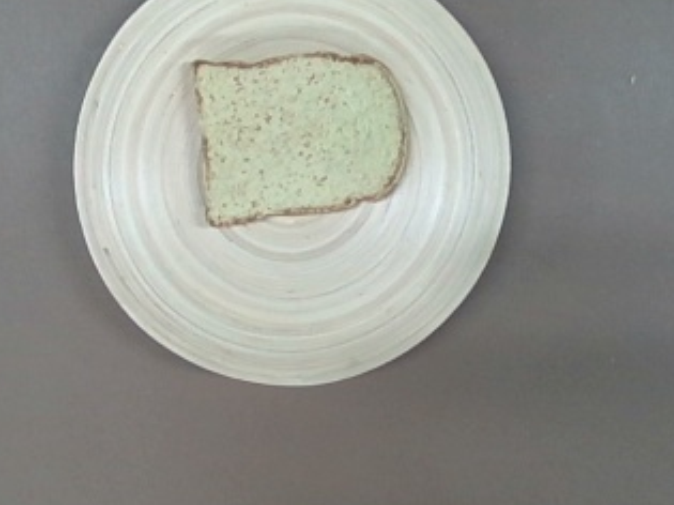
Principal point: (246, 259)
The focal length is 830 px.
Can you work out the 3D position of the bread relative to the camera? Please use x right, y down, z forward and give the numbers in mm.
(41, -90, 585)
